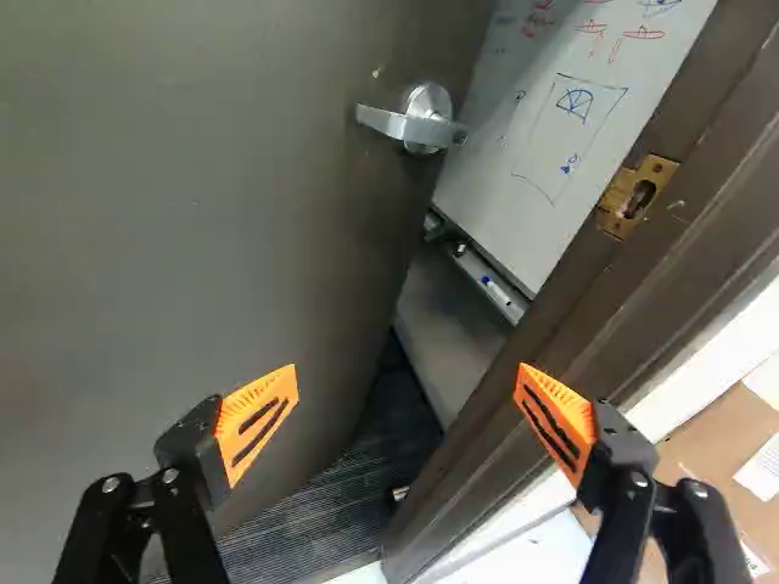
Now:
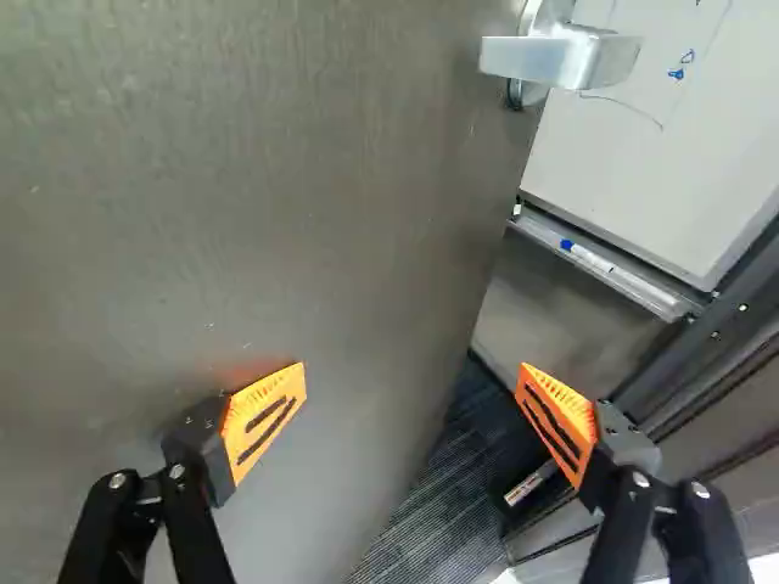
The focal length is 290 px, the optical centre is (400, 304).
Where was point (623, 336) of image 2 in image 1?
hidden
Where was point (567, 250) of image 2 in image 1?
[484, 284]
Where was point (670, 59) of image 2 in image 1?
[561, 158]
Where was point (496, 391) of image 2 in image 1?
[423, 410]
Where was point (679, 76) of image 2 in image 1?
[567, 170]
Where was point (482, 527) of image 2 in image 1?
[367, 519]
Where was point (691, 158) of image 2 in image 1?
[565, 229]
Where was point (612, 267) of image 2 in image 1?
[509, 301]
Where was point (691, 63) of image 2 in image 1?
[575, 163]
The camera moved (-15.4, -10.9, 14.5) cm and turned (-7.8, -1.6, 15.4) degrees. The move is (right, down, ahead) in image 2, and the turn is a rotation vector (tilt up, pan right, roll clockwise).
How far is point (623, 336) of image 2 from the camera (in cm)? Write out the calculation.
In image 1: hidden, so can't triangulate
Depth by eye ≈ 77.4 cm
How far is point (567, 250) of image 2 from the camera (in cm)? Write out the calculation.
In image 1: (484, 284)
Lens distortion: small
Corrected for the turn = (484, 284) rotated by (7.8, 1.6, -15.4) degrees = (481, 220)
Shift in x = 481 - 567 = -86 px
Pixels from centre = 481 - 400 = 81 px
Depth = (focal length × move right - pixels from centre × move ahead) / shift = (290 × (-15.4) - 81 × 14.5) / (-86) = (-4466 - 1174.5) / (-86) = -5640.5 / (-86) = 65.6 cm
